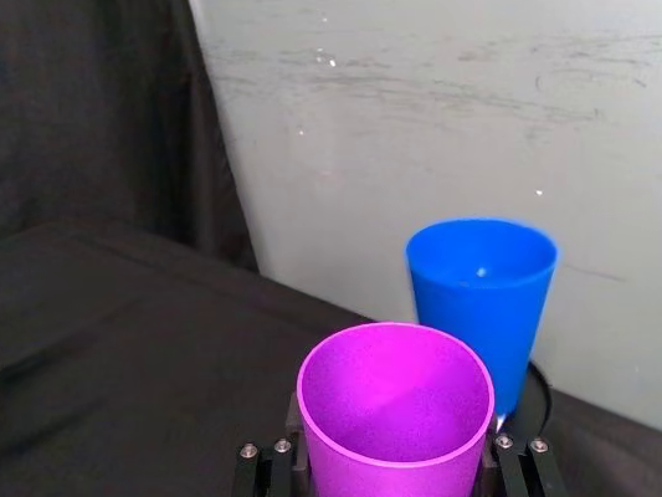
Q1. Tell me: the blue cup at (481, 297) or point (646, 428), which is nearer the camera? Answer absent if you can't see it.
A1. The blue cup at (481, 297)

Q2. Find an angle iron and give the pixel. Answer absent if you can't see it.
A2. absent

